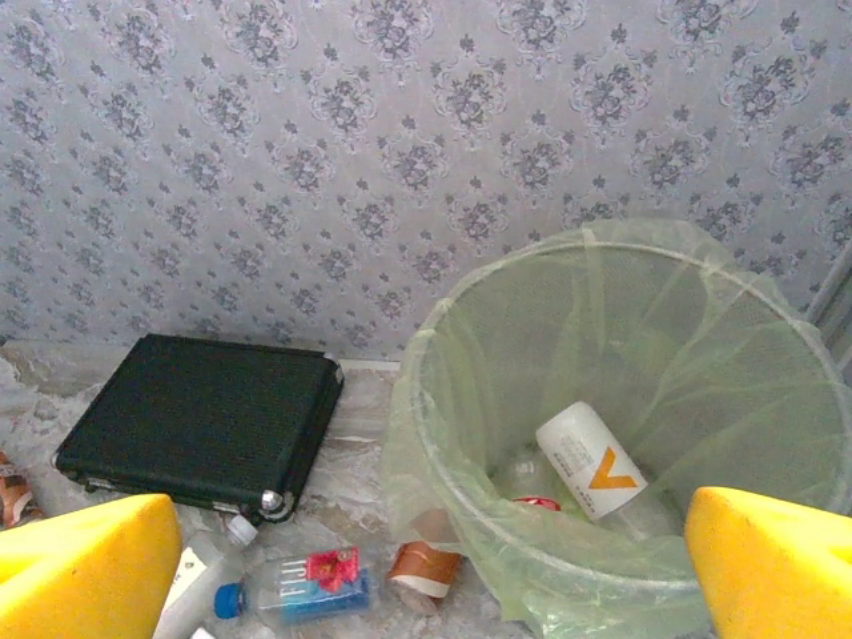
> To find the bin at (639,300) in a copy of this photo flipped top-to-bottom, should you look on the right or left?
Right
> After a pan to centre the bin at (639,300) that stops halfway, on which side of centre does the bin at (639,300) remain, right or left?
Right
